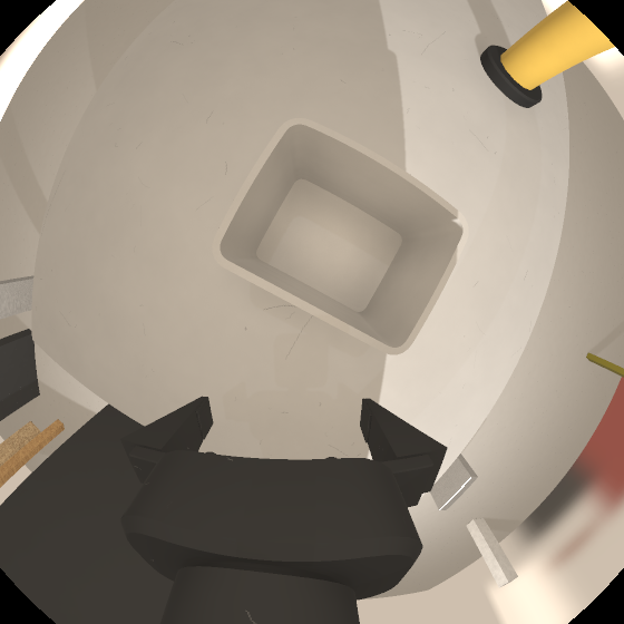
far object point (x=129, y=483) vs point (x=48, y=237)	point (x=129, y=483)
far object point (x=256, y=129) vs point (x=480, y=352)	point (x=480, y=352)
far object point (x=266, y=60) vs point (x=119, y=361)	point (x=119, y=361)
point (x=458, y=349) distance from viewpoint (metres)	0.201
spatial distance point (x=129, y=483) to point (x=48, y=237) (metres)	0.443
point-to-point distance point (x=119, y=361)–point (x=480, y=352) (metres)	0.355
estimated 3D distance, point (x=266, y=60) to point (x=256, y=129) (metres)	0.084
